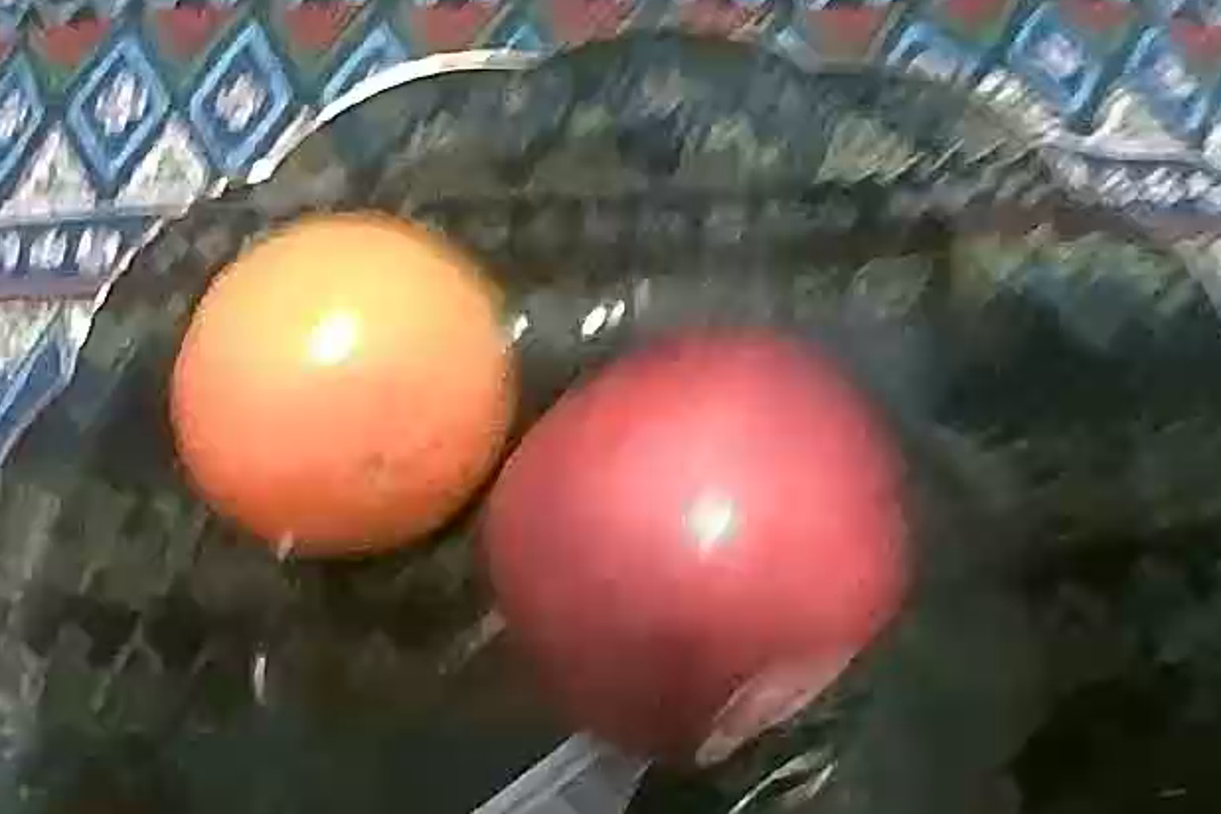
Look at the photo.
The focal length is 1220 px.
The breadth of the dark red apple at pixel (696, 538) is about 69 millimeters.
